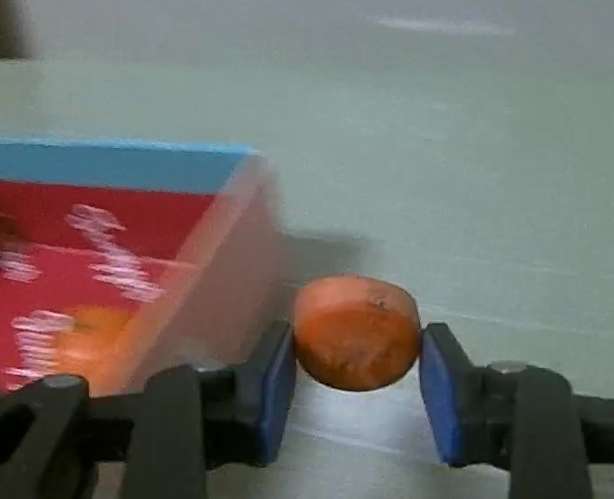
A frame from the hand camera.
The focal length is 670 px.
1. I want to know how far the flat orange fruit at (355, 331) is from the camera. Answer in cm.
13.2 centimetres.
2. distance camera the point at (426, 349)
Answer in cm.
12.3 centimetres.
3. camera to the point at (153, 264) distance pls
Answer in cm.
29.7 centimetres.
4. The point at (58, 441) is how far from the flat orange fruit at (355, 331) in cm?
6.8 centimetres.
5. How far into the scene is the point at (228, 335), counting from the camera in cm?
22.9 centimetres.
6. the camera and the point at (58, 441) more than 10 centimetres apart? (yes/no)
No.
